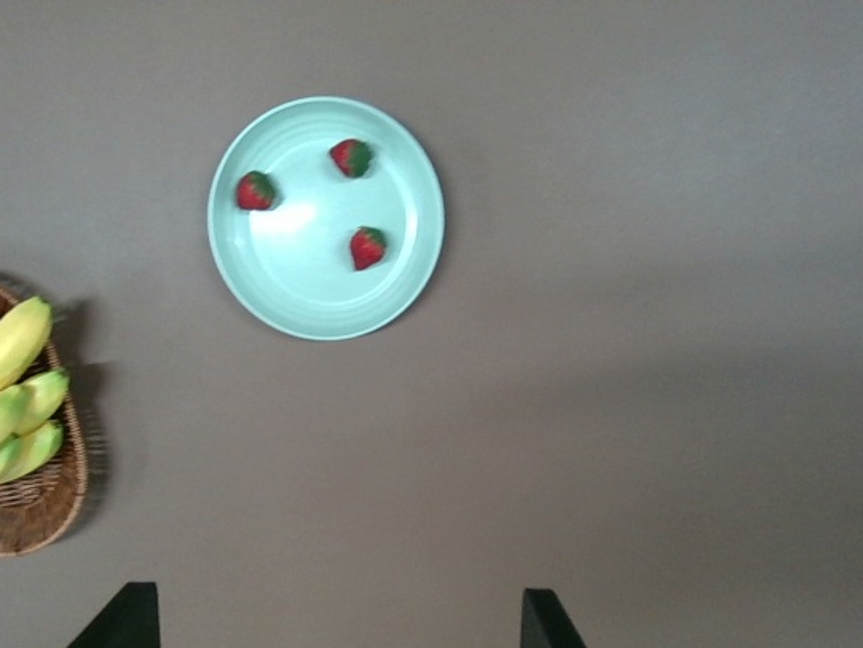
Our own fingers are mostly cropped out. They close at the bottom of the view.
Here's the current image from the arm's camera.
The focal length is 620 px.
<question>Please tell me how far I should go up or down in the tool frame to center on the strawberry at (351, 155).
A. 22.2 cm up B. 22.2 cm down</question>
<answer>A</answer>
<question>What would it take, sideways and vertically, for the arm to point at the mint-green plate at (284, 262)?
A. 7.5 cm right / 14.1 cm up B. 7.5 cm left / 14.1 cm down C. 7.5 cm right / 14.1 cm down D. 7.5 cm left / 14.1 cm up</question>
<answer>D</answer>
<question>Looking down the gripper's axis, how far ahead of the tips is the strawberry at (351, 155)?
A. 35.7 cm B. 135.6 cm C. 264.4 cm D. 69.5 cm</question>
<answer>A</answer>
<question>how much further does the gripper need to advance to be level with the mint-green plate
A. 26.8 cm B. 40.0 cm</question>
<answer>B</answer>
